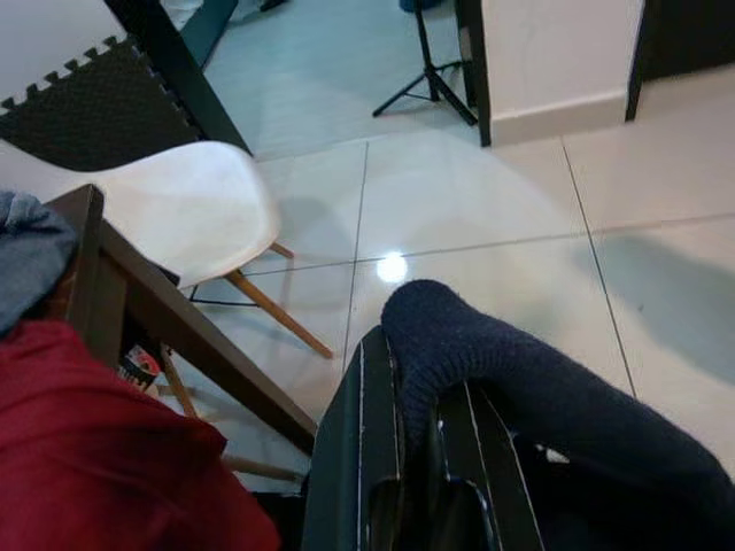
- Distance of the surface at x=47, y=85 from the lens?
- 111.0 centimeters
- Can you measure the surface at x=604, y=243 to the surface at x=424, y=286?
- 109.8 centimeters
- Tell me which of the surface at x=424, y=286 and the surface at x=123, y=32 is more distant from the lens.
- the surface at x=123, y=32
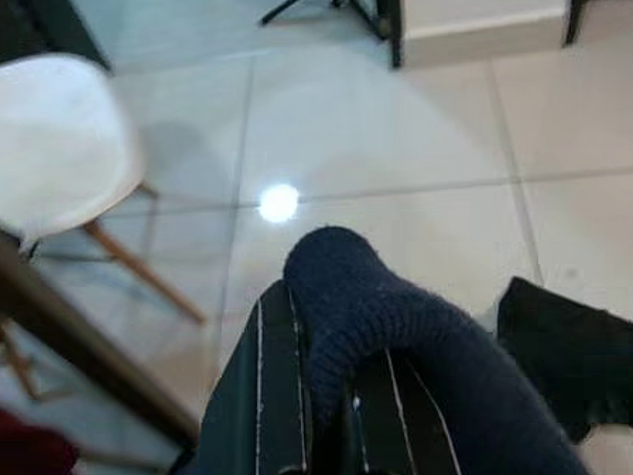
- Distance of the surface at x=355, y=276 from the lens?
- 8.3 centimeters
- Can you measure the surface at x=115, y=174 to the surface at x=372, y=429?
- 81.8 centimeters
- Tell me which of the surface at x=372, y=429 and the surface at x=110, y=194 is more distant from the lens.
- the surface at x=110, y=194
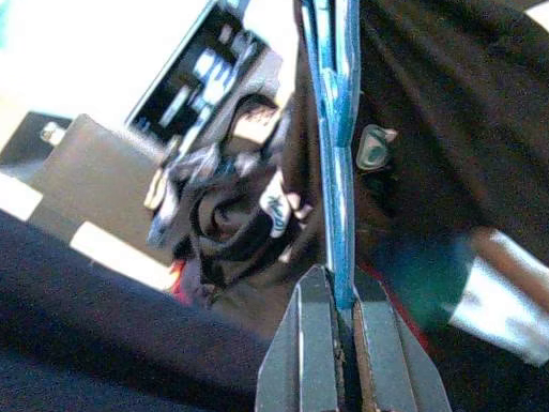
- Distance of the surface at x=347, y=27 from the lens?
- 10.3 centimeters
- Can you measure the surface at x=383, y=381 to the surface at x=348, y=299?
- 2.3 centimeters
- Tell me which of the surface at x=348, y=299 and the surface at x=538, y=367 is more distant from the lens.
- the surface at x=538, y=367
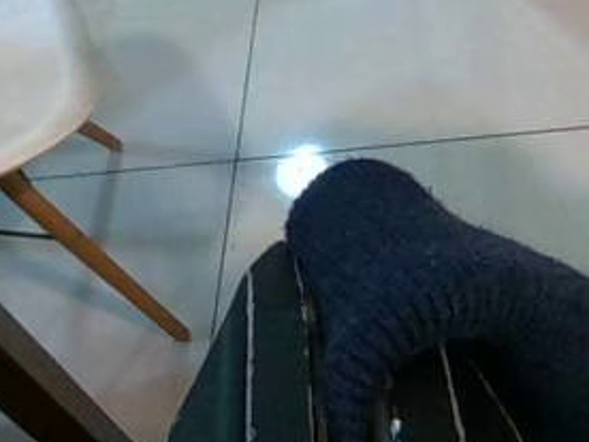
- Distance of the surface at x=41, y=413 from the lens?
- 67.3 centimeters
- Can you measure the surface at x=26, y=188 to the surface at x=447, y=329?
- 84.7 centimeters
- Tell me which of the surface at x=404, y=210 and the surface at x=1, y=39 is more distant from the lens.
- the surface at x=1, y=39
